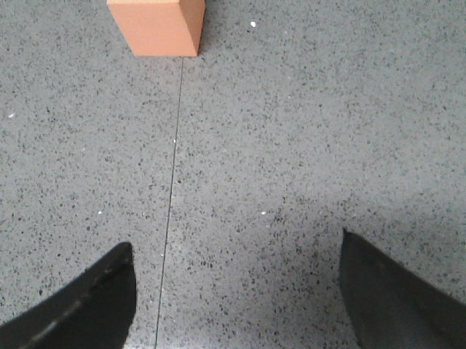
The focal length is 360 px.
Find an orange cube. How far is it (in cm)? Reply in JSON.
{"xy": [154, 25], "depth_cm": 30.2}
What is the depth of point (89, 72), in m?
0.338
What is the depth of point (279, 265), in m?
0.254
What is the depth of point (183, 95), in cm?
31.8
